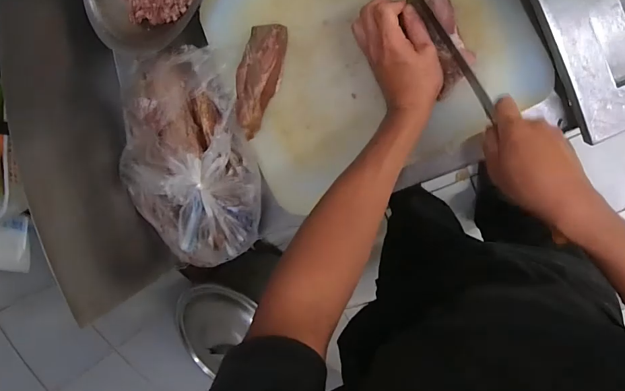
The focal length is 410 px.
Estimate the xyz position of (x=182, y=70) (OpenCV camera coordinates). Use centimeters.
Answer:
(-18.4, -15.7, 52.4)

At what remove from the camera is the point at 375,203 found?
38.0 centimetres

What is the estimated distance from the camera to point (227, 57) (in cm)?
53.6

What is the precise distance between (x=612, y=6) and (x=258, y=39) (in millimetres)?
415

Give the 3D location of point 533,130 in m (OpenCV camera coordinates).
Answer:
(0.195, -0.056, 0.326)

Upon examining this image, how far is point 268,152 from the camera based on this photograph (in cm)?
54.8

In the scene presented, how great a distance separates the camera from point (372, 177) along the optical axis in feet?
1.26

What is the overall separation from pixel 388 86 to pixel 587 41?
220 mm

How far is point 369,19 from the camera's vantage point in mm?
404

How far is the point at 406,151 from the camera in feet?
1.33

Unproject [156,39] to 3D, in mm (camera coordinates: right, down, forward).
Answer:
(-242, -211, 548)

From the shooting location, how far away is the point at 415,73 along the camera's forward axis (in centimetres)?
39.7

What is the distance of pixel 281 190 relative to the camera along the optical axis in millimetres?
552

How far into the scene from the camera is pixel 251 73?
0.49 meters
